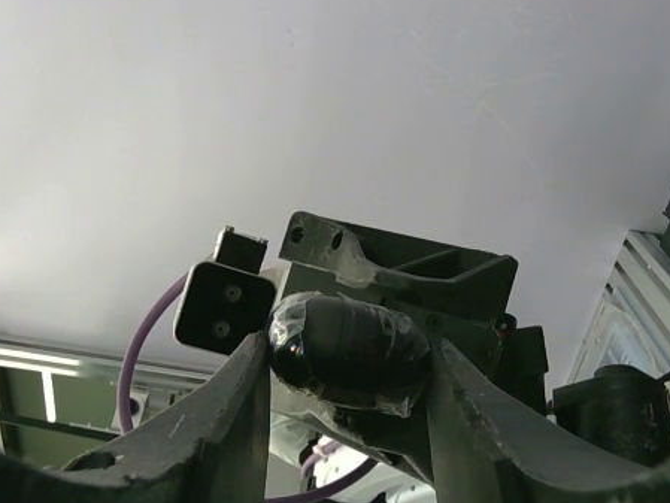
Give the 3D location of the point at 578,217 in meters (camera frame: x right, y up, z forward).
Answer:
(0.278, 0.039, 0.657)

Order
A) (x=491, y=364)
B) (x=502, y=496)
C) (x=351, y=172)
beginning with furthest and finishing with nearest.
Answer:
(x=351, y=172)
(x=491, y=364)
(x=502, y=496)

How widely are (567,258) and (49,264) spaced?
0.638m

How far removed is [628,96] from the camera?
0.587 meters

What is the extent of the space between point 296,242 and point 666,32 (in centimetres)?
50.1

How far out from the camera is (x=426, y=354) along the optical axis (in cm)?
13.7

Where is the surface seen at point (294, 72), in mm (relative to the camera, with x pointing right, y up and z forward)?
(-41, 184, 610)

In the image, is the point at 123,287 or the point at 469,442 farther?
the point at 123,287

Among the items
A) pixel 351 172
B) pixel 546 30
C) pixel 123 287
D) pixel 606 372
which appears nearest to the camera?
pixel 606 372

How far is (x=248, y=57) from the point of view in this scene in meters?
0.606

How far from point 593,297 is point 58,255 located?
26.15 inches

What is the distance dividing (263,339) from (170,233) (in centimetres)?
60.3

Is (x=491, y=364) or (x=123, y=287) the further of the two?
(x=123, y=287)

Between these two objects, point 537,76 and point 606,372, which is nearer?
point 606,372

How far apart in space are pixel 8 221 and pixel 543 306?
66.4cm

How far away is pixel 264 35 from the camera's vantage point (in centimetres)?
59.5

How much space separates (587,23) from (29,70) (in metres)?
0.572

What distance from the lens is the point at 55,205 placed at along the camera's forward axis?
0.705 m

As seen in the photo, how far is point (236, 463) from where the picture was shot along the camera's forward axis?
0.086 m

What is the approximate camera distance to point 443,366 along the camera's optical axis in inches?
4.64

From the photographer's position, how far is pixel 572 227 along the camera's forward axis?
66.4cm

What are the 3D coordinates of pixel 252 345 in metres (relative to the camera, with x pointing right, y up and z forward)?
(-0.018, -0.021, 0.133)

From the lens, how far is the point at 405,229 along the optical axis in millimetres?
682
